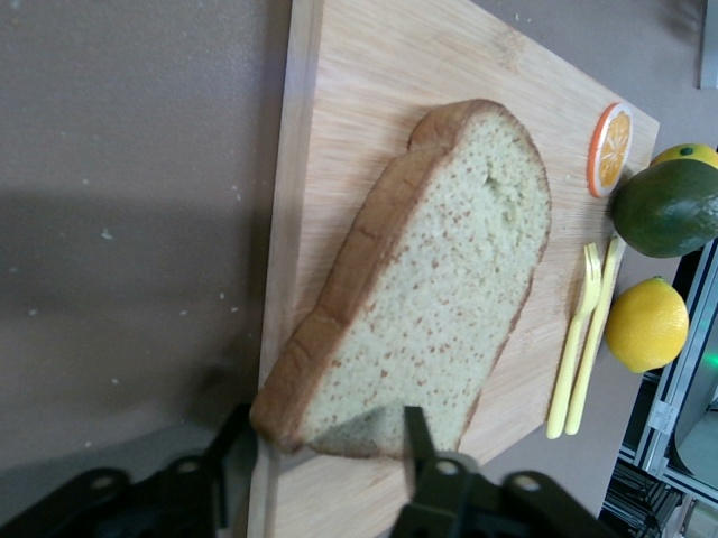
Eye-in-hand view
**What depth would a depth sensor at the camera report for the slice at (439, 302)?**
Approximately 16.7 centimetres.

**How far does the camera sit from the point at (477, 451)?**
Approximately 26.6 centimetres.

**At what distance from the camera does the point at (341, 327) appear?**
Approximately 13.8 centimetres.

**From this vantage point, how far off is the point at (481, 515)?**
Approximately 10.3 centimetres.

